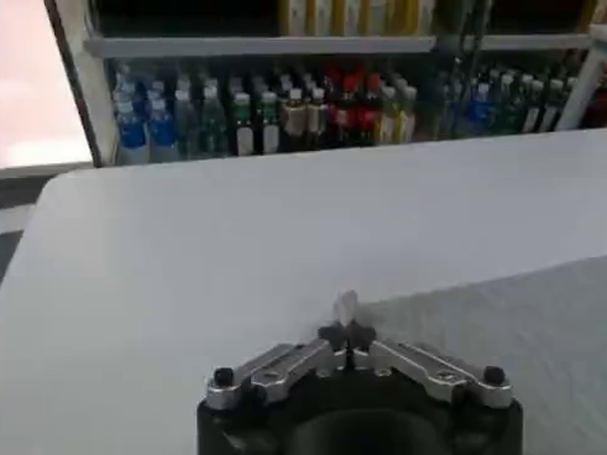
**What depth does the camera see the shirt seen at (569,328) at?**
~24.0 cm.

**Range to pixel (317,322)?**
~24.0 cm.

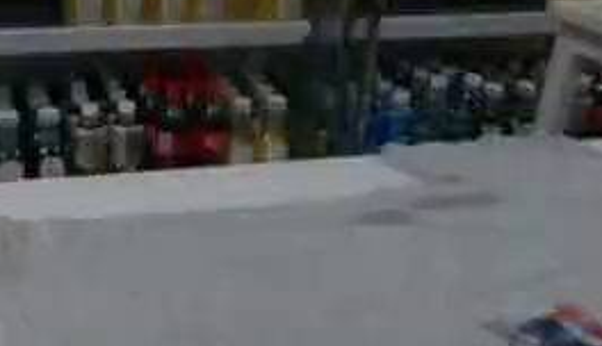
**What depth does the camera see pixel (231,190) at?**
~56.8 cm.

**Range to pixel (566,37)?**
~143.4 cm.

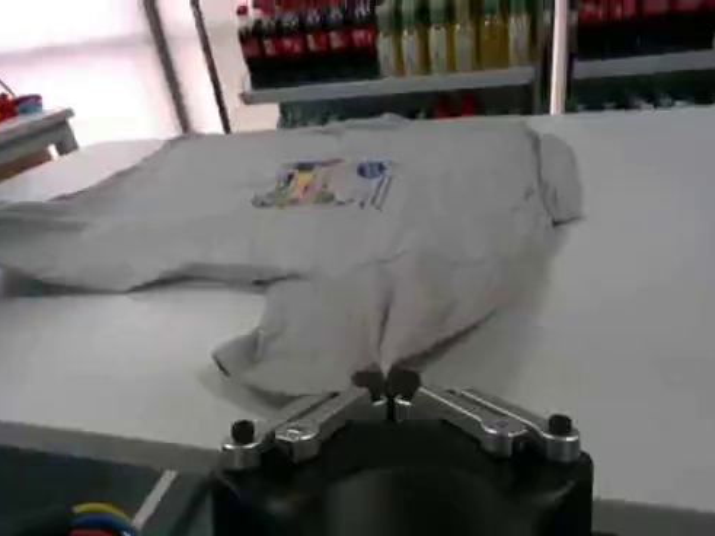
**What depth does the camera see pixel (704,513) at?**
~18.0 cm.

**Range to pixel (3,57)?**
~245.0 cm.

